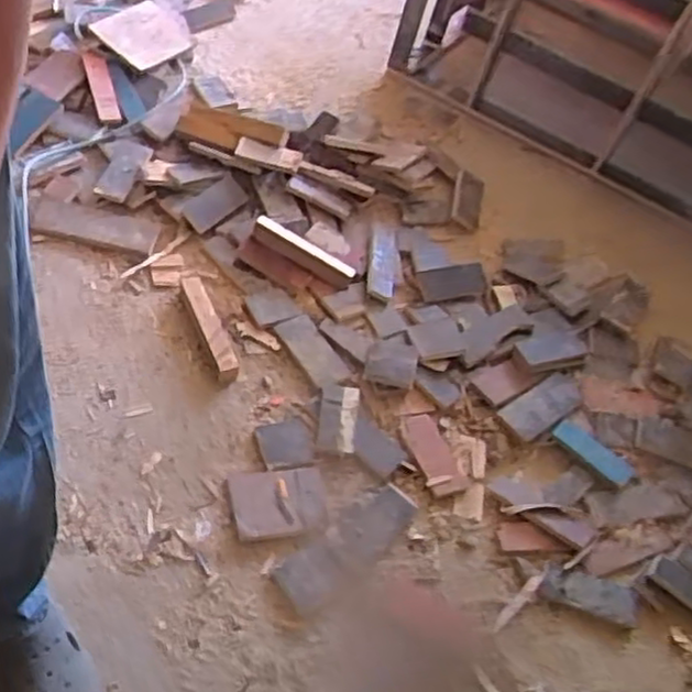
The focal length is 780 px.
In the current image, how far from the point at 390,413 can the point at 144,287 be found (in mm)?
519

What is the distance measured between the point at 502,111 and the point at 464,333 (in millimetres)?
767

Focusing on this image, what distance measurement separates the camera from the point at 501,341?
58.20 inches

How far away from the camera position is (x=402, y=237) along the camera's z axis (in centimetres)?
165.1

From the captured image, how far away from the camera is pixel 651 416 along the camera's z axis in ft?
4.844

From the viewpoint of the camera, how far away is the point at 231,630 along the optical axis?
106.2cm

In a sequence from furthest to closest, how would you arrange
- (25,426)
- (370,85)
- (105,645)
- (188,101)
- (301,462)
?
(370,85) → (188,101) → (301,462) → (105,645) → (25,426)

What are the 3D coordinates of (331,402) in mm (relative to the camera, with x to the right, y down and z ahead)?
(-30, 100, 1355)

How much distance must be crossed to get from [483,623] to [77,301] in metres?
0.886

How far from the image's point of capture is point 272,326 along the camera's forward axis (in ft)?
4.774

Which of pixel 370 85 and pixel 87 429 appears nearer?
pixel 87 429

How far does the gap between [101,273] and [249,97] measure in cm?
66.6

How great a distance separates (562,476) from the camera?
133.5 centimetres

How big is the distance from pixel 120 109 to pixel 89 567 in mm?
1060

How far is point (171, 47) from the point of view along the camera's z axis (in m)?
1.935

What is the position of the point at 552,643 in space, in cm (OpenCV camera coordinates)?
(29.7, 43.8, 116.4)

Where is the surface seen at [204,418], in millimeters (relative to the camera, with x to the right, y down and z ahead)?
(-243, 124, 1295)

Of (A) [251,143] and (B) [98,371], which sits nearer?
(B) [98,371]

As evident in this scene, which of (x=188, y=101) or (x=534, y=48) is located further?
(x=534, y=48)

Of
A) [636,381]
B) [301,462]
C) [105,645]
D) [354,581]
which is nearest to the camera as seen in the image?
[105,645]

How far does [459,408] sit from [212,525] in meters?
0.493

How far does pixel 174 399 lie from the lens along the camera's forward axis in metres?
1.301

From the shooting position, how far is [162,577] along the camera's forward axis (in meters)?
1.087
